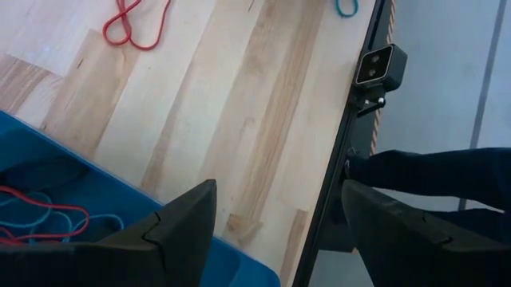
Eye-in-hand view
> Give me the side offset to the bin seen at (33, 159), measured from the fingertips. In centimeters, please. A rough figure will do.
19 centimeters left
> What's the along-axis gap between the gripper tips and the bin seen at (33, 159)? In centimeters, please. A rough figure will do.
9 centimeters
